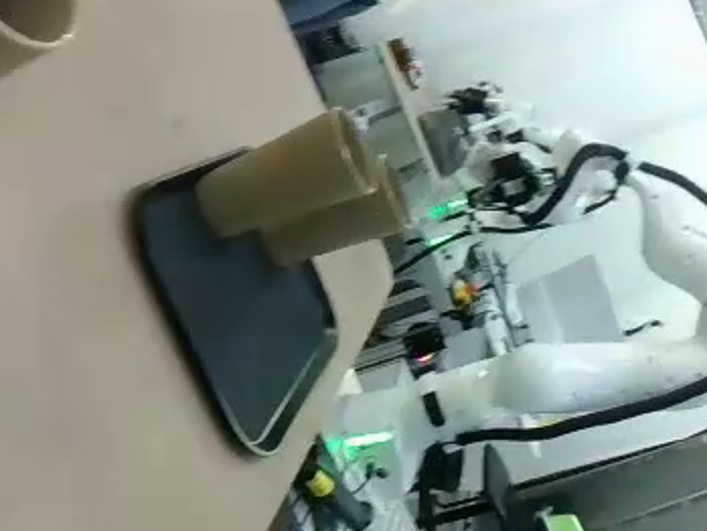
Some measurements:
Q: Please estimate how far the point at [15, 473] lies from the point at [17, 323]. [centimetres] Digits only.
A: 9.4
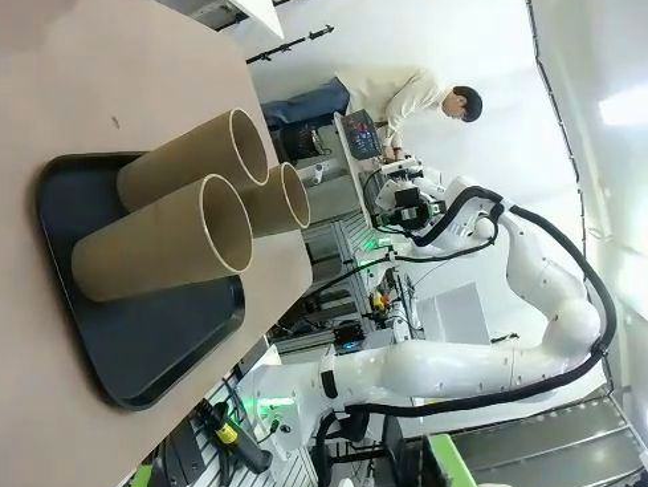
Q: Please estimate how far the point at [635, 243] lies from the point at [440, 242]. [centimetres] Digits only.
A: 291.5
